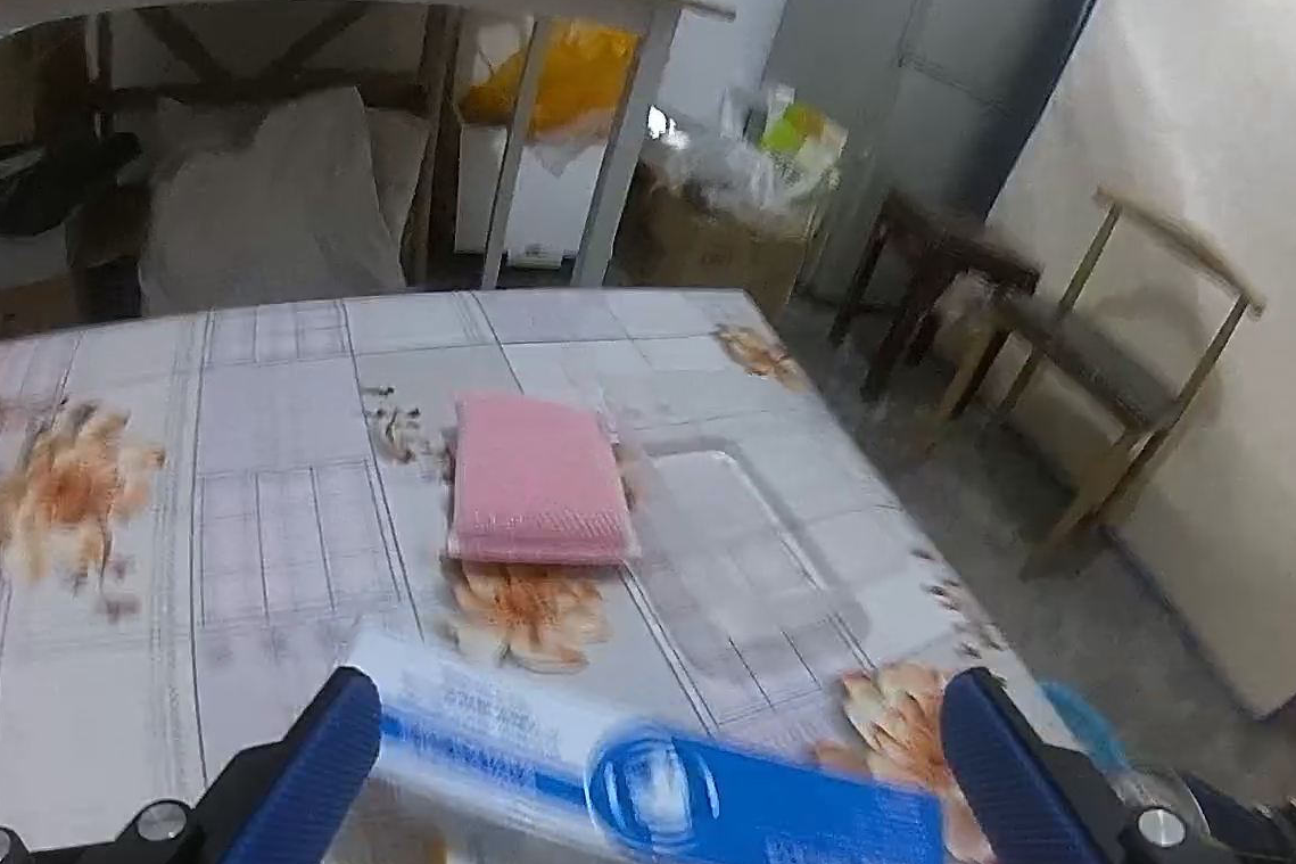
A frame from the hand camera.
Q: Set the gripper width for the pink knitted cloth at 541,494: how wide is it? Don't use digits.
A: seventy-seven millimetres
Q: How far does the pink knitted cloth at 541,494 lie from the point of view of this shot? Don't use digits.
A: three hundred fourteen millimetres
